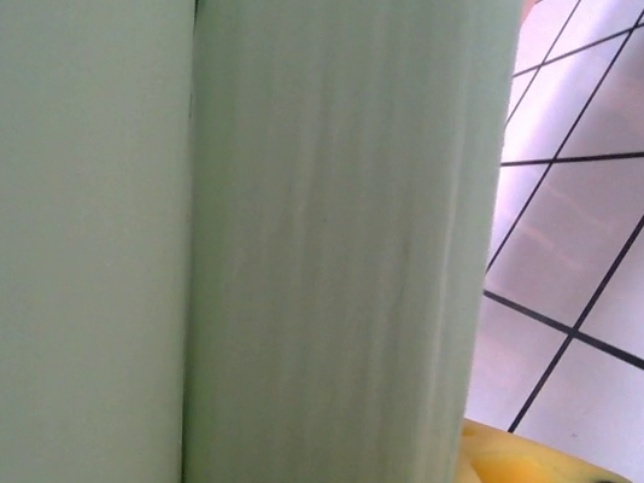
[request] Checking: how far is the spot at (325, 383) from my camera right now, in inches? Roughly is fine. Reply in plain English.
[reply] From the lens, the spot at (325, 383) is about 2 inches away.
[request] Quick one: depth of the spot at (191, 397), in inches? Roughly is fine. Reply in plain English.
[reply] The camera's distance to the spot at (191, 397) comes out to 2 inches.
[request] How far does the camera sit from the spot at (515, 85), in inches? Roughly is fine. Reply in plain English.
[reply] By my estimate, the spot at (515, 85) is 18 inches from the camera.
[request] How far does the camera sit from the spot at (509, 473), in inches? Roughly is fine. Reply in plain English.
[reply] The spot at (509, 473) has a depth from the camera of 3 inches.
[request] Estimate the distance from the camera to the spot at (264, 134). [inches] Roughly is fine. Reply in plain English.
[reply] Looking through the camera, the spot at (264, 134) is about 2 inches away.
[request] Tell me the distance from the viewpoint to the spot at (308, 102). [inches] Roughly is fine. Reply in plain English.
[reply] Relative to the camera, the spot at (308, 102) sits at a depth of 2 inches.
